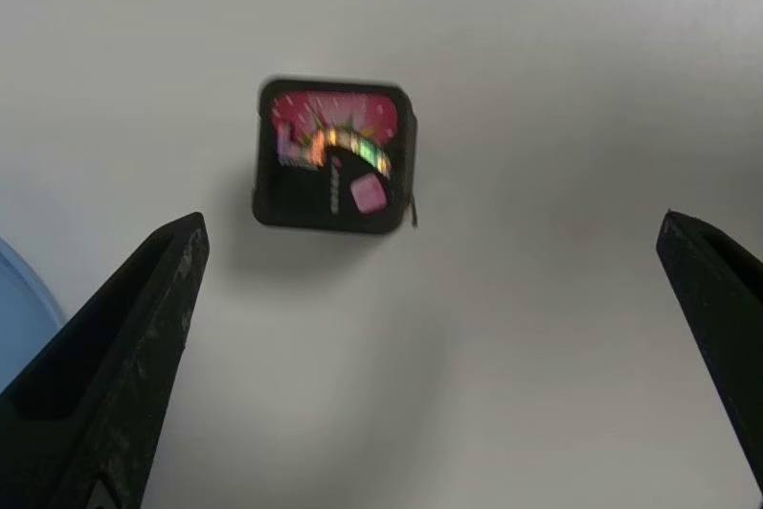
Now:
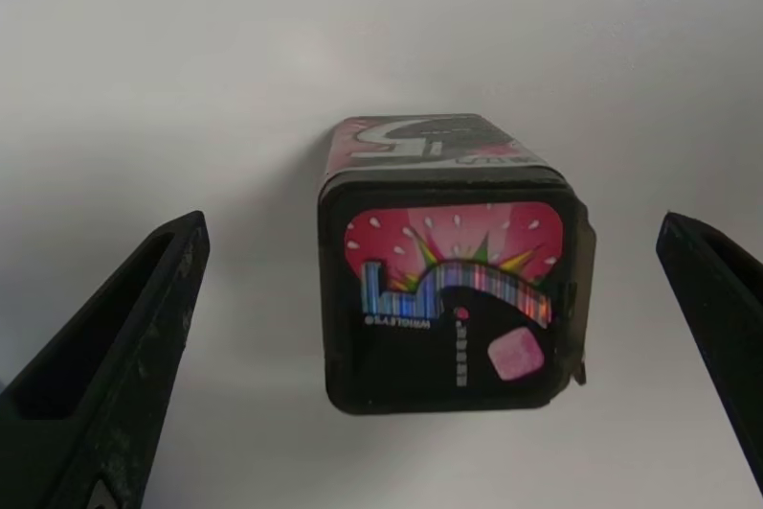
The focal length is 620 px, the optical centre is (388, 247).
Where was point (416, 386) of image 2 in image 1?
[306, 209]
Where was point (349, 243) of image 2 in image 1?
[274, 111]
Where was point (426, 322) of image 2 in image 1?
[315, 166]
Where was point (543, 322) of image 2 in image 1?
[386, 173]
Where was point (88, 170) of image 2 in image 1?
[142, 142]
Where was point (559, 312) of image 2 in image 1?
[396, 169]
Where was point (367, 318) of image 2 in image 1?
[280, 159]
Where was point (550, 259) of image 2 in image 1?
[390, 133]
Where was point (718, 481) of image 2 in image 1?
[605, 461]
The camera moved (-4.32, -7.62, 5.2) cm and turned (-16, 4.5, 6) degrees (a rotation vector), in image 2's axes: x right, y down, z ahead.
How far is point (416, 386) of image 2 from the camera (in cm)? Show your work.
Match in image 1: (306, 209)
Lens distortion: small
Without the rotation = (306, 209) rotated by (16, -4.5, -6) degrees = (236, 38)
Shift in y = 38 - 386 = -348 px
Pixels from centre = 38 - 247 = -209 px
Depth = (focal length * move down - pixels from centre * move ahead) / shift = (620 * (-7.62) - (-209) * 5.2) / (-348) = (-4724.4 - (-1086.8)) / (-348) = -3637.6 / (-348) = 10.5 cm
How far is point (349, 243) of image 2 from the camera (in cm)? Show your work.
Match in image 1: (274, 111)
Lens distortion: small
Without the rotation = (274, 111) rotated by (16, -4.5, -6) degrees = (182, -75)
Shift in y = -75 - 243 = -318 px
Pixels from centre = -75 - 247 = -322 px
Depth = (focal length * move down - pixels from centre * move ahead) / shift = (620 * (-7.62) - (-322) * 5.2) / (-318) = (-4724.4 - (-1674.4)) / (-318) = -3050 / (-318) = 9.6 cm
